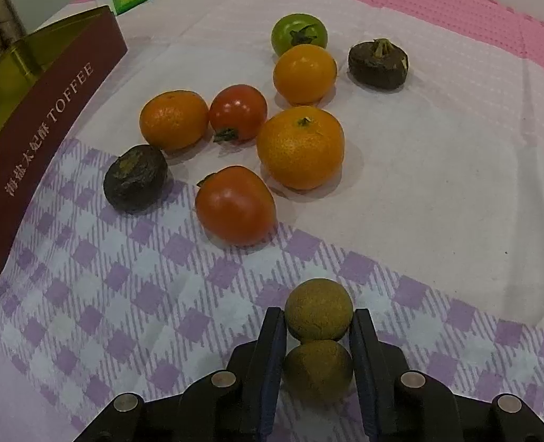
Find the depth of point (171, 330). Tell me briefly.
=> It's 131 mm away.
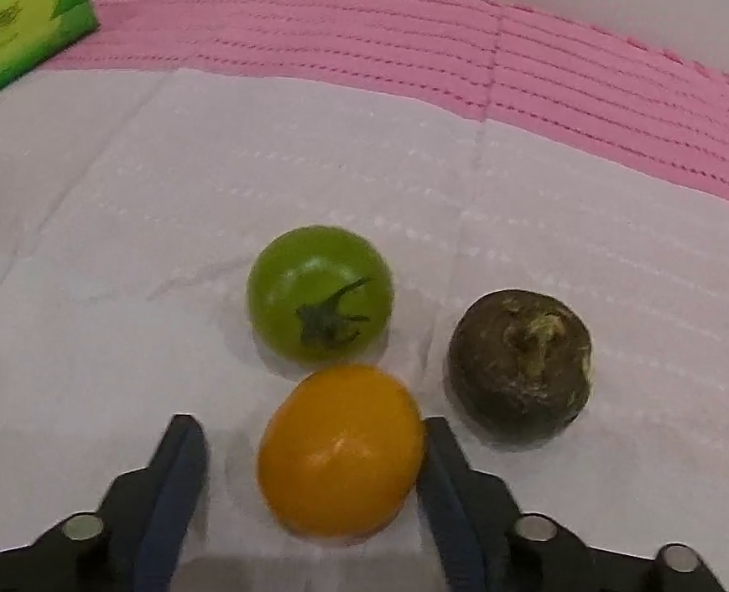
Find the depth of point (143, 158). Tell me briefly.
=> It's 196 mm away.
